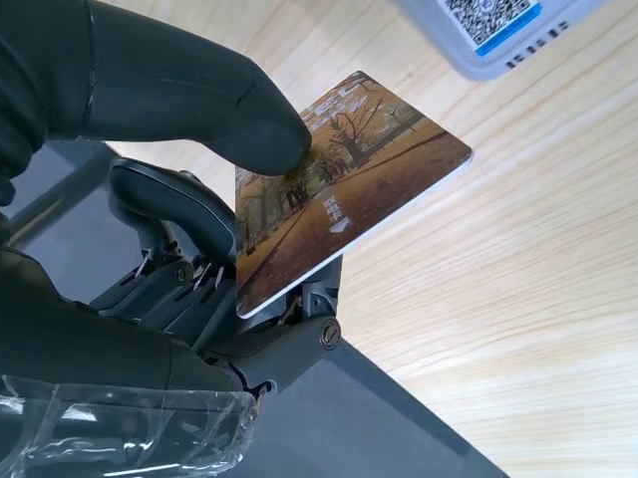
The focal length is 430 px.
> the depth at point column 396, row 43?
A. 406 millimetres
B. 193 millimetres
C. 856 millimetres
B
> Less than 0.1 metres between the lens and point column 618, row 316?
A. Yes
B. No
B
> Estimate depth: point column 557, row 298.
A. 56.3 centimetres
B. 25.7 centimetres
B
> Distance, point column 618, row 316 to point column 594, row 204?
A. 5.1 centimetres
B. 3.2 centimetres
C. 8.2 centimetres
C
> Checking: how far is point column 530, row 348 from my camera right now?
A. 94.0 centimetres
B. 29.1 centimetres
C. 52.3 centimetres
B
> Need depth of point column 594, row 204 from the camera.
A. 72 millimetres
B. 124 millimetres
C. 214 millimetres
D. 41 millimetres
C
